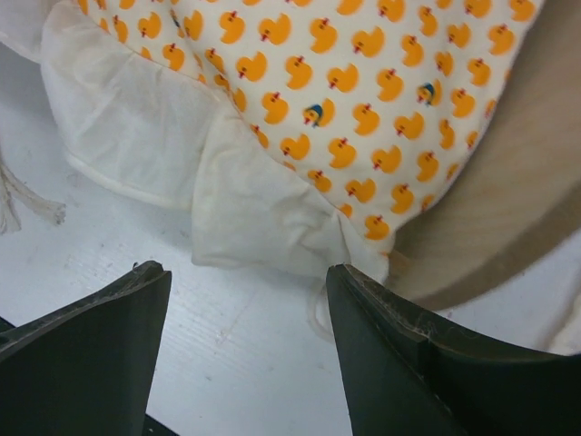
point (210, 401) minus point (471, 283) depth: 17 centimeters
point (192, 123) distance to camera: 23 centimeters
point (438, 358) z-depth: 6 centimeters
more distant: point (407, 171) or point (3, 290): Point (3, 290)
measured distance point (3, 290) to point (210, 401): 22 centimeters
